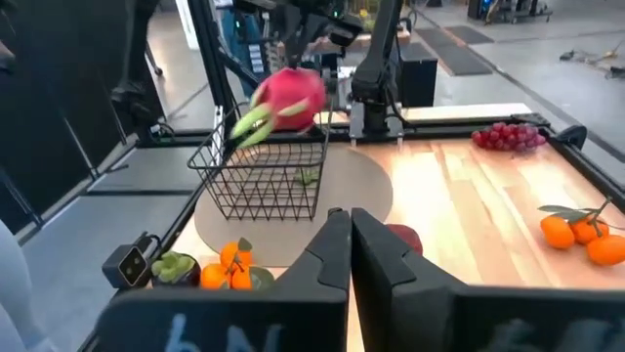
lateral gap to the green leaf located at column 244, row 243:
left by 108 millimetres
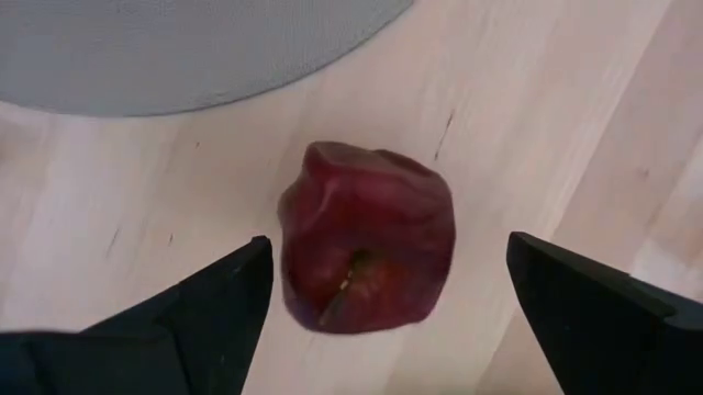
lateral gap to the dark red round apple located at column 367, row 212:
left by 6 millimetres
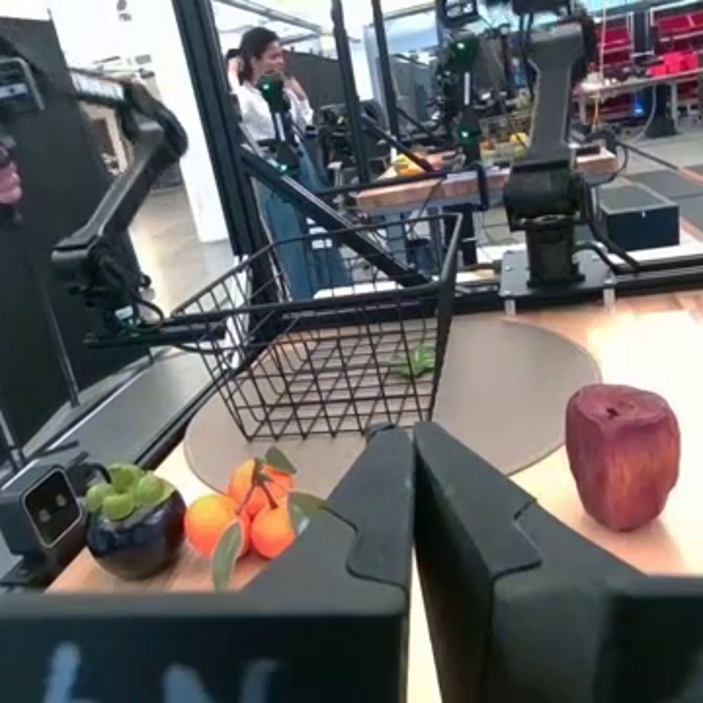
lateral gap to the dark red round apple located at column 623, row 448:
right by 130 millimetres
